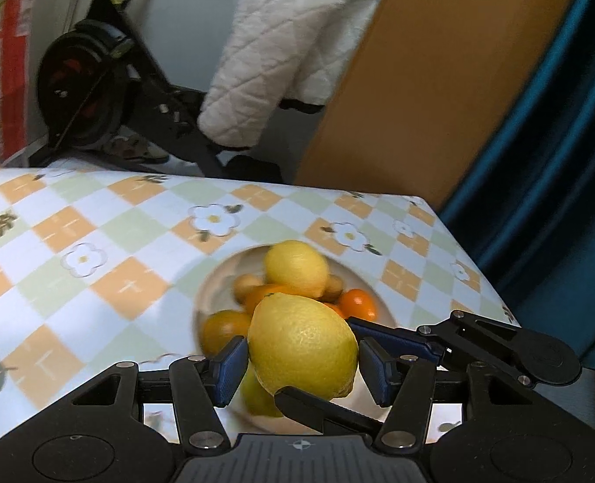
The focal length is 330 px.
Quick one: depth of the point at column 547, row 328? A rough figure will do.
Around 16in.
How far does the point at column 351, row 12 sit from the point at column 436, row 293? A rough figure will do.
Straight line: 25in.
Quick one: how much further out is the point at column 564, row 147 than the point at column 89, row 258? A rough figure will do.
About 6in further away.
